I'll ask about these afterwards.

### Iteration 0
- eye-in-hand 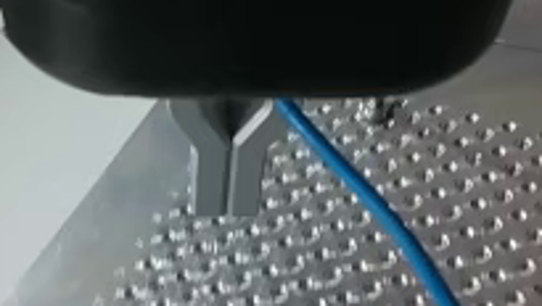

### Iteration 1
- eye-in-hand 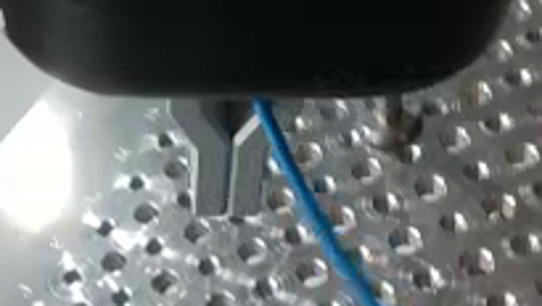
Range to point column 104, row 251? 0.256 meters
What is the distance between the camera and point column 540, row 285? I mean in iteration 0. 0.399 meters
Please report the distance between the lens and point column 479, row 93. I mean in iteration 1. 0.271 meters
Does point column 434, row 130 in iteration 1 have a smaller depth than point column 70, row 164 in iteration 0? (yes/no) yes
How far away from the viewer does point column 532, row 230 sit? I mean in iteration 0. 0.421 meters
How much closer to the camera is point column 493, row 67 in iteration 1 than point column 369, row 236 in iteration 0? 0.151 meters
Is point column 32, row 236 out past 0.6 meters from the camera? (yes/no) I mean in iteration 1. no
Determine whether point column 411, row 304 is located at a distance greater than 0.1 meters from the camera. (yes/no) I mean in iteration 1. yes
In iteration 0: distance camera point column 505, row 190 0.440 meters
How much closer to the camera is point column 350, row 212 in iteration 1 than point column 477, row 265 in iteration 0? 0.158 meters
